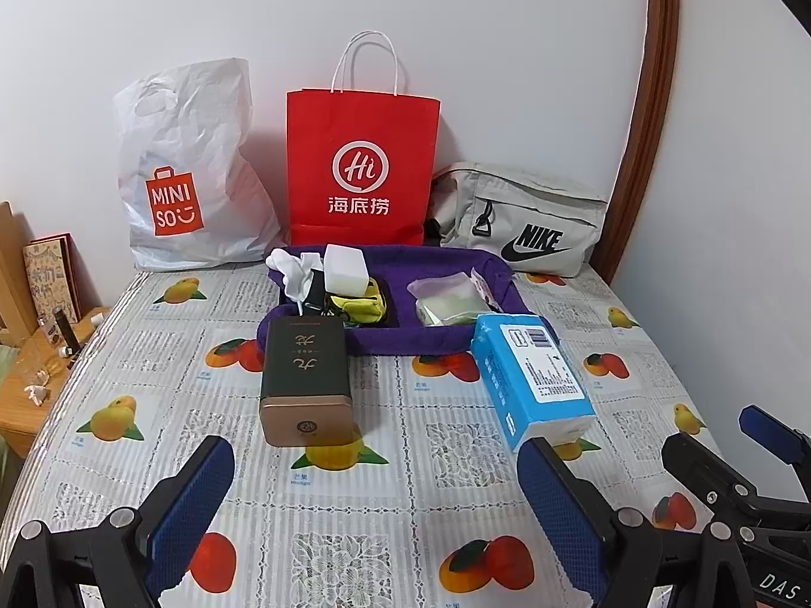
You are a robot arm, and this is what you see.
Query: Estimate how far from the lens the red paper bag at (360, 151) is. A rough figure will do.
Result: About 50 centimeters.
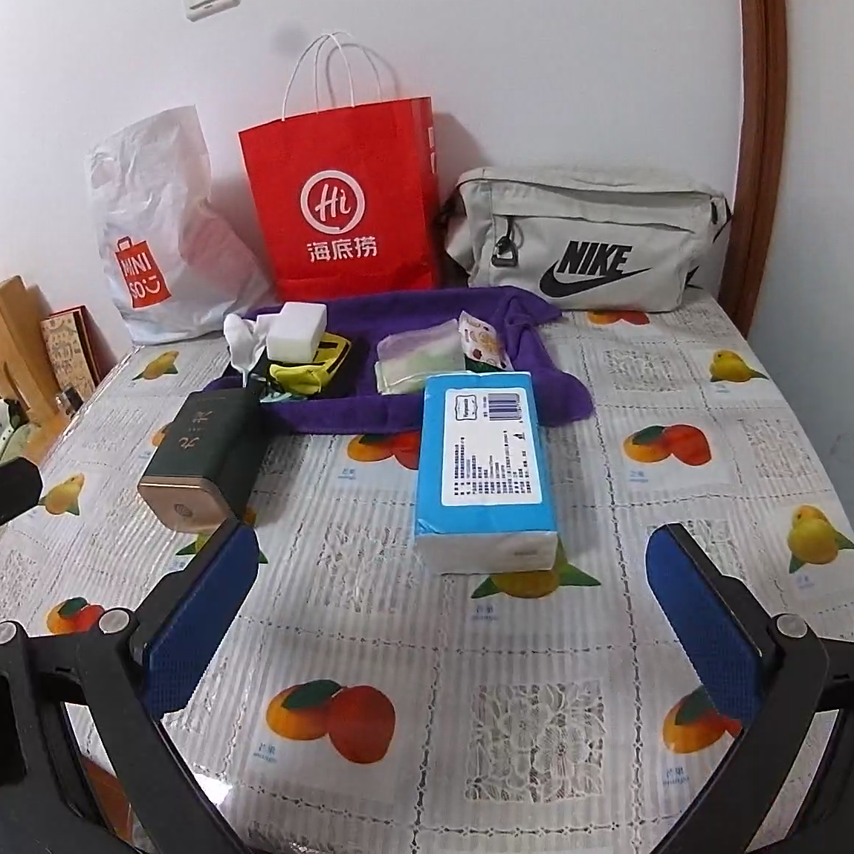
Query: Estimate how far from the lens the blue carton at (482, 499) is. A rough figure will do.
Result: About 29 centimeters.
